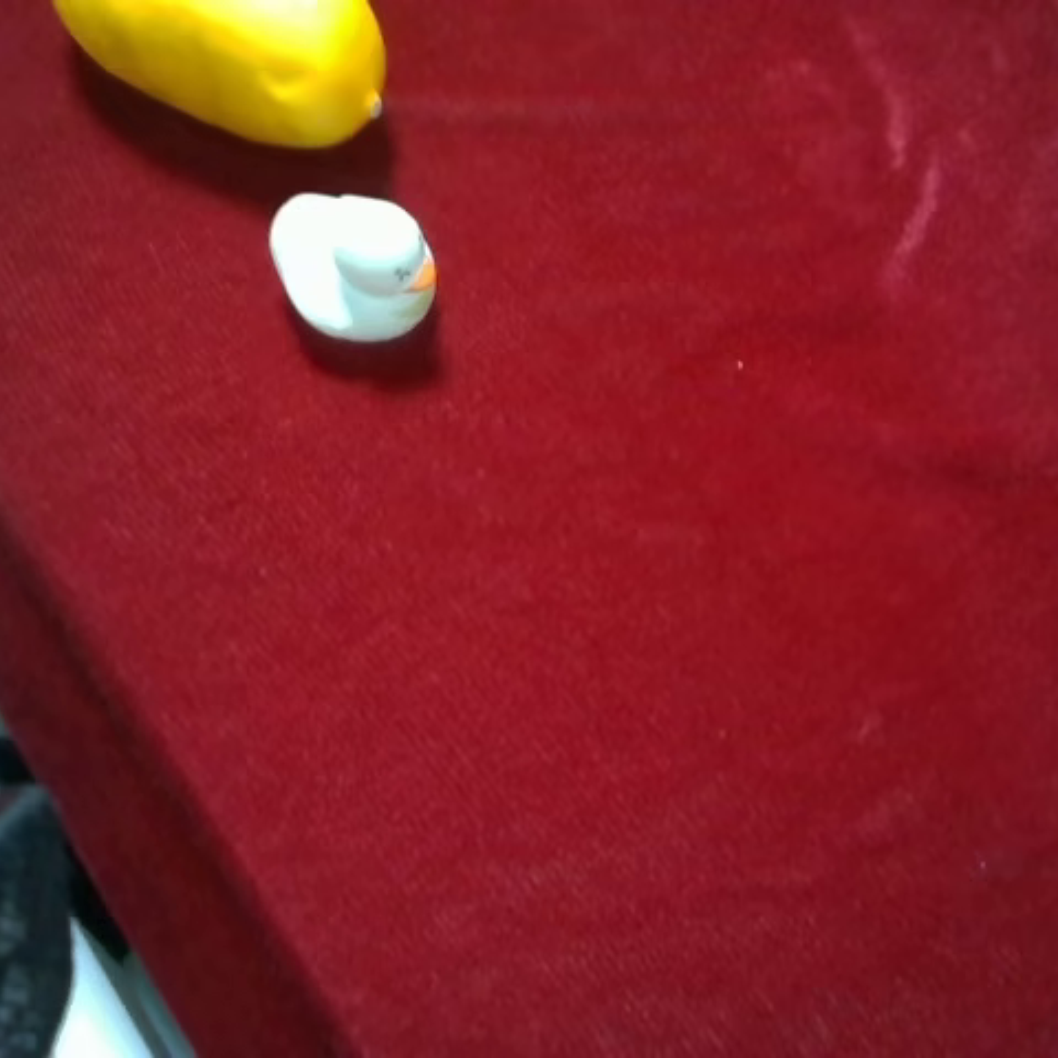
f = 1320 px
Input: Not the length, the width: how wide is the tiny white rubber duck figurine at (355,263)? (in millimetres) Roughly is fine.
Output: 48
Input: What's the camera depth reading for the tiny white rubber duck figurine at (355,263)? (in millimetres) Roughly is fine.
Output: 378
